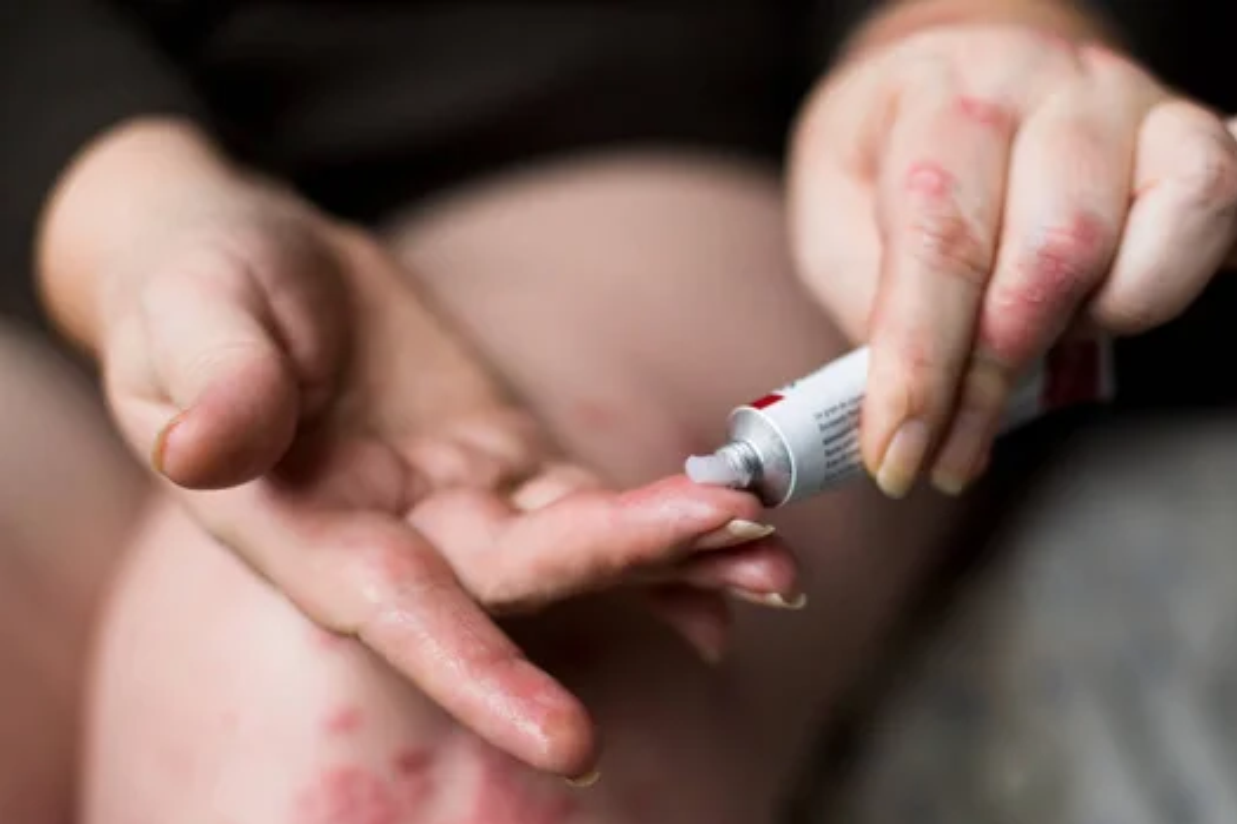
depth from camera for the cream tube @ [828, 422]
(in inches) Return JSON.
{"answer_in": 19.9}

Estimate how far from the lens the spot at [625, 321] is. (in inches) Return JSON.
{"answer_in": 25.8}

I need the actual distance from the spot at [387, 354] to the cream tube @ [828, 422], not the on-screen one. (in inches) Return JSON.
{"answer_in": 5.1}

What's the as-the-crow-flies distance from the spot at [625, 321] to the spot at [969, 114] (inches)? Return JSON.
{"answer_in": 5.7}

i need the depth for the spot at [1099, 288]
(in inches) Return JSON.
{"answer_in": 20.6}

